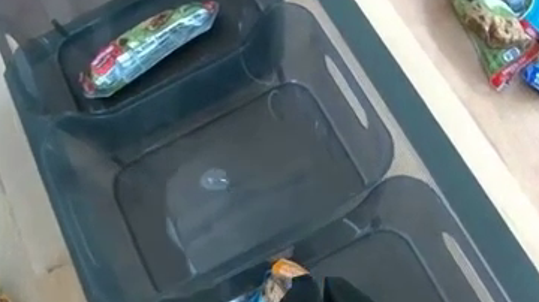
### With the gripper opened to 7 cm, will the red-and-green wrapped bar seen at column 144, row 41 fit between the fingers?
Yes.

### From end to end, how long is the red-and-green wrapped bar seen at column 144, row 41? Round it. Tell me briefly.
Somewhere around 12 cm.

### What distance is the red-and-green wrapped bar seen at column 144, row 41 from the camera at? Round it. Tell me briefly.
Somewhere near 38 cm.

